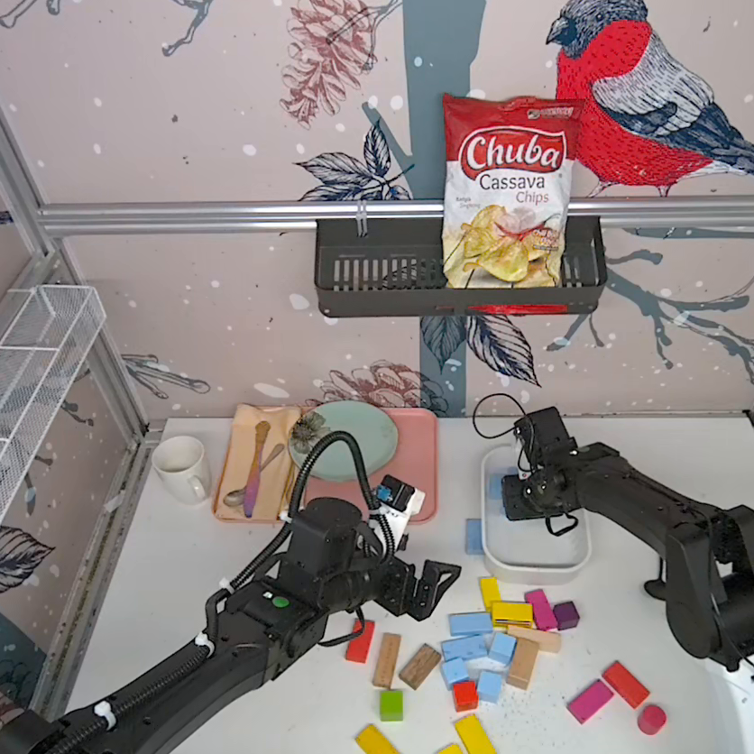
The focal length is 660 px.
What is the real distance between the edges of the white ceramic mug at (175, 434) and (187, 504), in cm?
11.7
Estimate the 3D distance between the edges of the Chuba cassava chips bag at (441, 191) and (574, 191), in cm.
17.4
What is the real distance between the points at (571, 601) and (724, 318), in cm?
55.3
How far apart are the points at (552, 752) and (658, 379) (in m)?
0.702
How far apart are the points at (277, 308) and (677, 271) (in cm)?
65.3
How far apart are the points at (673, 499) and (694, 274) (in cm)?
54.6
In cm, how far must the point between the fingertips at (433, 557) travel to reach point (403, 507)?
12.1
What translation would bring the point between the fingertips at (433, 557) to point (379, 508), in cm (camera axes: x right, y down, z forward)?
-6.1, -6.8, -12.1
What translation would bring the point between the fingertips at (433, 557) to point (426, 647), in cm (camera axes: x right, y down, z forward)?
-0.7, 14.1, 11.4
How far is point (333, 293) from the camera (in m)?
0.939
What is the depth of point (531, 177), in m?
0.847
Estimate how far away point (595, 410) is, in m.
1.273
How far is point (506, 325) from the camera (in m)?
1.132
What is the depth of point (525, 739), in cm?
85.7
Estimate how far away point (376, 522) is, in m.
0.700
